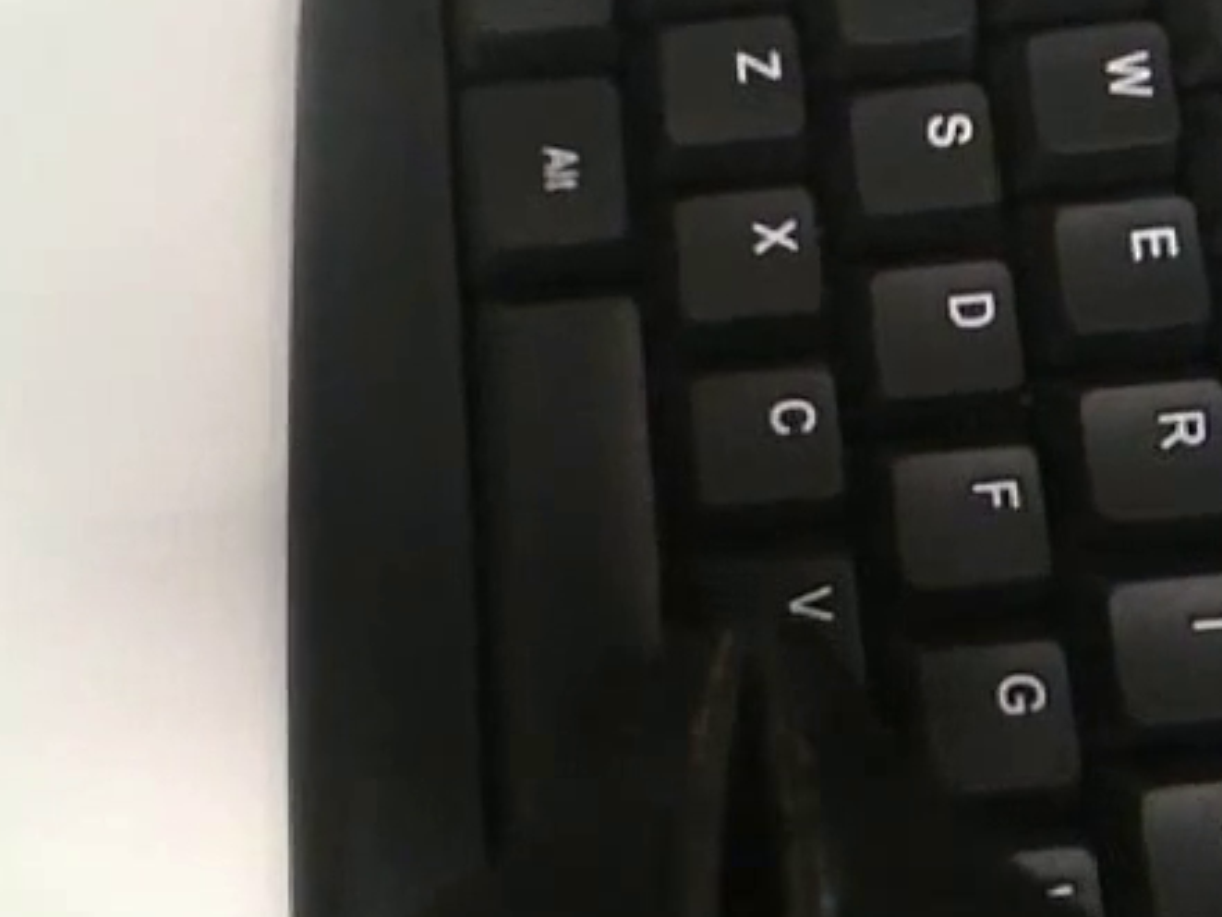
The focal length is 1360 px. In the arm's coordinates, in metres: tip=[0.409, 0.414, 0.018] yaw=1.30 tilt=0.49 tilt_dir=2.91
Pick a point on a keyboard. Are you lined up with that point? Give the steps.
Keyboard: pixel (1004, 247)
Spot straight below the gripper: (746, 786)
Gap right in the picture ≈ 0.025 m
Gap up in the picture ≈ 0.054 m
Picture right, in the arm's axes = (cos(yaw), sin(yaw)) = (cos(1.30), sin(1.30)) = (0.267, 0.964)
Picture up, in the arm's axes = (-sin(yaw), cos(yaw)) = (-0.964, 0.267)
Move = gap right × picture right + gap up × picture up = 0.025 × (0.267, 0.964) + 0.054 × (-0.964, 0.267) = (-0.045, 0.039) m
Goal = tip + move = (0.409, 0.414) + (-0.045, 0.039) = (0.364, 0.453) m
Distance to move = √((-0.045)² + 0.039²) = 0.060 m
Lined up (within 0.02 m)? 0.060 ≥ 0.02, so no
